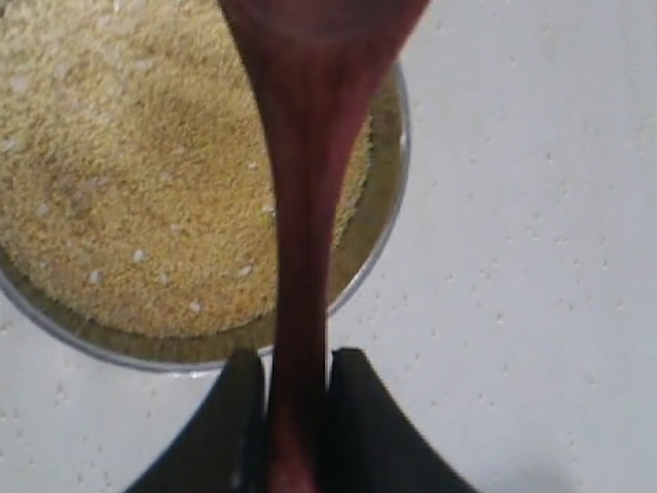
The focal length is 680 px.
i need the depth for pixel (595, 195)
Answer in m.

0.342 metres.

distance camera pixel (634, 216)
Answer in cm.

35.3 centimetres.

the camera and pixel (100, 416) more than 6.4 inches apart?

Yes.

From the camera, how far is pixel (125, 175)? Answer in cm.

21.3 centimetres.

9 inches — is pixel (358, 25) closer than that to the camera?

Yes.

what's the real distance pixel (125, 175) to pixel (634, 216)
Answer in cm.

25.9 centimetres.

